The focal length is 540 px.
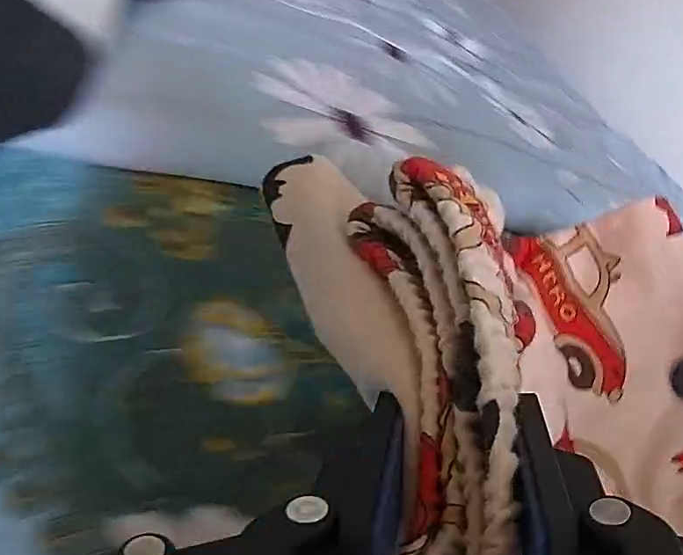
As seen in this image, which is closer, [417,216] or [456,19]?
[417,216]

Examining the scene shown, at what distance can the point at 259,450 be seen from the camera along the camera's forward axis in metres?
0.322

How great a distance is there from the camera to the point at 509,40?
120.2cm

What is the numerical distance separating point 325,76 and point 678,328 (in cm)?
47.8

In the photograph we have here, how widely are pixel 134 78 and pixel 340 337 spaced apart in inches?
15.60

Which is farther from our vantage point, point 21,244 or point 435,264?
point 21,244

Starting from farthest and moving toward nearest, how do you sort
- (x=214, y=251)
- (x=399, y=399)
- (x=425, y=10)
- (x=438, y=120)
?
(x=425, y=10)
(x=438, y=120)
(x=214, y=251)
(x=399, y=399)

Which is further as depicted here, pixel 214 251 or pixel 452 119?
pixel 452 119

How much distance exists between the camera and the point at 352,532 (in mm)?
80

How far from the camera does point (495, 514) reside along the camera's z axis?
0.329 ft

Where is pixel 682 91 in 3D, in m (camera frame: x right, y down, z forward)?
(1.360, -0.773, 1.783)

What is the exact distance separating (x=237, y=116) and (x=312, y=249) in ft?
1.178

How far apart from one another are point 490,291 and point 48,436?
268 millimetres

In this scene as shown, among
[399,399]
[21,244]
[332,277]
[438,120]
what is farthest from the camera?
[438,120]

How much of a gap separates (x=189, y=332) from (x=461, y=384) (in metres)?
0.280

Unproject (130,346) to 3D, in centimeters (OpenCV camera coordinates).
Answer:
(-13.9, 4.4, 33.1)

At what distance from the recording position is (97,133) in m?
0.395

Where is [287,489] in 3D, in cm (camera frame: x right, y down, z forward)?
(-3.7, 12.8, 31.1)

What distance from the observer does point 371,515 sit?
0.083 metres

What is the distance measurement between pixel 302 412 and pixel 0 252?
0.239m

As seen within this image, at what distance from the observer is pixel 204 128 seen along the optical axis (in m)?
0.438

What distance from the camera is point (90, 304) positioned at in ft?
1.102

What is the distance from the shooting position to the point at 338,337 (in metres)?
0.135
